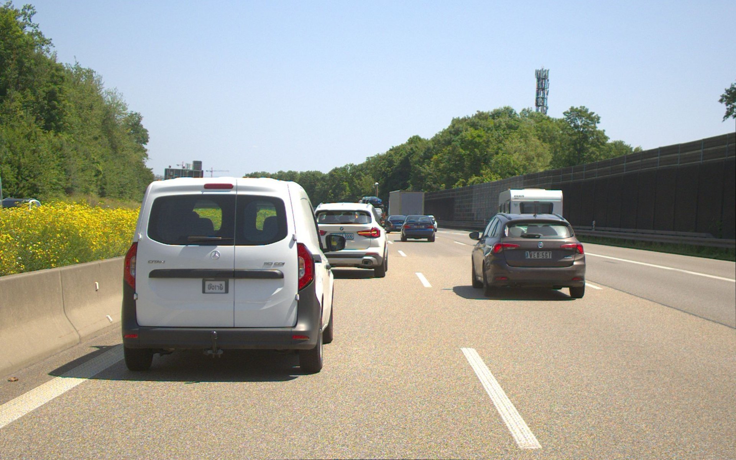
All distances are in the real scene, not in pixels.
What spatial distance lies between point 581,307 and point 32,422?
13408 millimetres

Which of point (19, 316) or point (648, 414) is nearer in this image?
point (648, 414)

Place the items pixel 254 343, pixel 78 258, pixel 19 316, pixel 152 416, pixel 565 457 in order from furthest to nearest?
pixel 78 258 → pixel 19 316 → pixel 254 343 → pixel 152 416 → pixel 565 457

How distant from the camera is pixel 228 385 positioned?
11591 millimetres

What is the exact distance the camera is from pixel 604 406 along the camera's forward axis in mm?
10556

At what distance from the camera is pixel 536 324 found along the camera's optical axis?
18166 millimetres

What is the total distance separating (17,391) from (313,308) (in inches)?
103

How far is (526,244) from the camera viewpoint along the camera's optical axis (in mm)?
21903

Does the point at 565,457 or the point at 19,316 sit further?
the point at 19,316

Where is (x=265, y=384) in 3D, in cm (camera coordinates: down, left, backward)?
(140, 88, -1161)

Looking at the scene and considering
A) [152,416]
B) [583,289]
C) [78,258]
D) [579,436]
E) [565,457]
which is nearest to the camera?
[565,457]

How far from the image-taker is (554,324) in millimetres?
18157

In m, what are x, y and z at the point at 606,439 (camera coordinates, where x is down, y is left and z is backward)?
(1.46, -1.65, -9.00)

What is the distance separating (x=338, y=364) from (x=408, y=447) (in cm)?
460

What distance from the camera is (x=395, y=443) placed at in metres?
8.77

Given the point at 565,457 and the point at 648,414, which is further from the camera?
the point at 648,414

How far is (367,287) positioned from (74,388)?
1531 cm

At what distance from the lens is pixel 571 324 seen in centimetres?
1819

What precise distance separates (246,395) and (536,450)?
10.7 ft

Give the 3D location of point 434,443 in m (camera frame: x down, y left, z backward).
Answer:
(1.44, -0.46, -8.75)

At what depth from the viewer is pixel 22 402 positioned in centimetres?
1044

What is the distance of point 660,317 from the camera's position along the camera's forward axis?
64.3ft

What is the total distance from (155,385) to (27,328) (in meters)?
1.76
